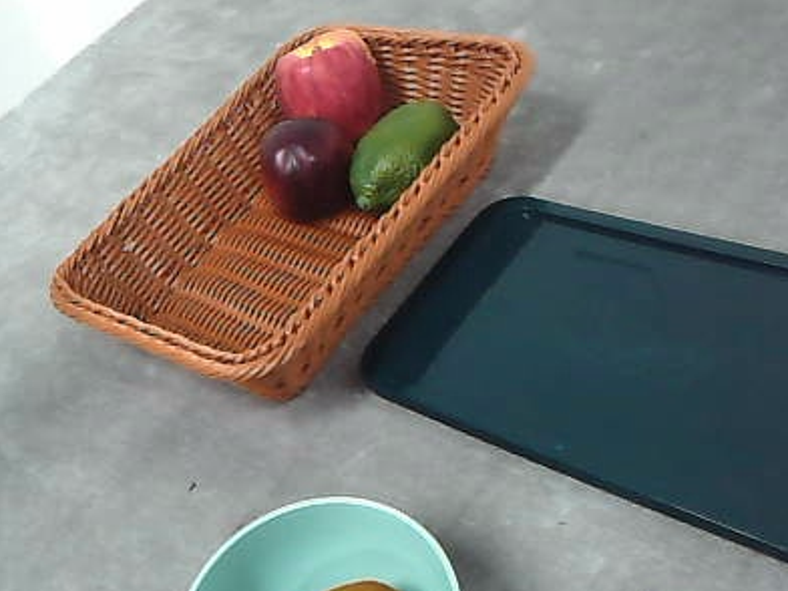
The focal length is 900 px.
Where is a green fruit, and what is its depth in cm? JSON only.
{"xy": [403, 153], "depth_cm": 53.2}
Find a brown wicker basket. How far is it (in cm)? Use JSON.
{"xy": [224, 282], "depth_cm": 58.7}
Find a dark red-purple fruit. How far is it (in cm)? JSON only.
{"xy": [302, 159], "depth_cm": 55.2}
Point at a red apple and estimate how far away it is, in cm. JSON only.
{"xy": [326, 77], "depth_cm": 57.8}
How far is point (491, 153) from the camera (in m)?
0.569
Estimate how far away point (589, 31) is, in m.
0.651
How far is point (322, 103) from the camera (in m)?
0.582
